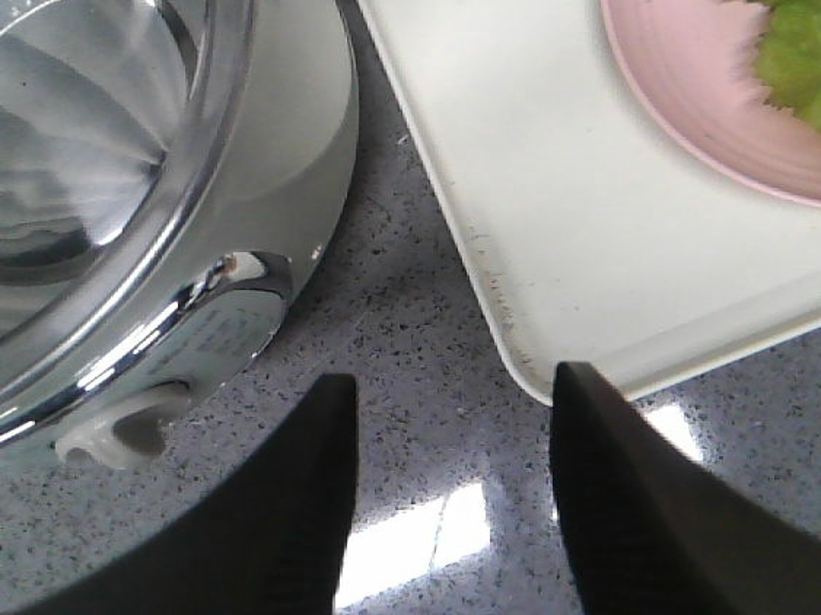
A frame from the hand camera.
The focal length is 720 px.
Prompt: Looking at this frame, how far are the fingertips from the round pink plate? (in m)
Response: Around 0.243 m, I'd say.

